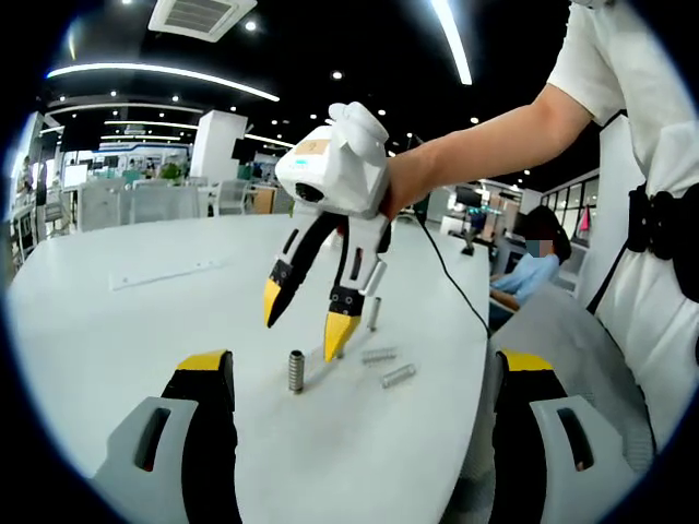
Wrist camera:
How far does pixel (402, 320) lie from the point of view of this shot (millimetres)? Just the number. 422
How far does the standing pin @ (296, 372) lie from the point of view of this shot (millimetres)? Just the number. 208
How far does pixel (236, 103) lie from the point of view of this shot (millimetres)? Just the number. 3700
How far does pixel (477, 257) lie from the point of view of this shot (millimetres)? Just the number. 1214
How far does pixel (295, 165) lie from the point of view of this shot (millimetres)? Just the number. 137
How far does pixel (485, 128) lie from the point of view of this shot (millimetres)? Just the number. 205
